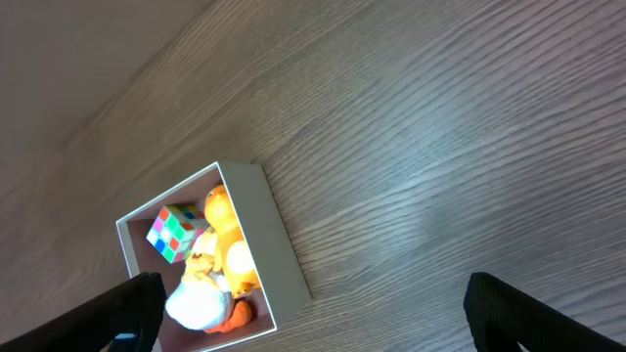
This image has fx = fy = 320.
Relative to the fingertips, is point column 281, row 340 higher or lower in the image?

Lower.

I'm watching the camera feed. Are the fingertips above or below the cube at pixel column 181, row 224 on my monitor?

Below.

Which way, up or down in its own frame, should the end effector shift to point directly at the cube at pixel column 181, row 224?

down

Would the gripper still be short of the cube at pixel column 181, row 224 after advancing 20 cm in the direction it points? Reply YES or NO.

YES.

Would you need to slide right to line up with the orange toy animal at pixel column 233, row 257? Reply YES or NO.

NO.

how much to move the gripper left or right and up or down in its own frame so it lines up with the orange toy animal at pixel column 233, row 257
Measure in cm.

left by 9.1, down by 17.0

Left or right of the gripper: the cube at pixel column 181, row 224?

left

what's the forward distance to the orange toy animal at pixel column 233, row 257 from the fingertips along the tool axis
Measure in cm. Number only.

22.4

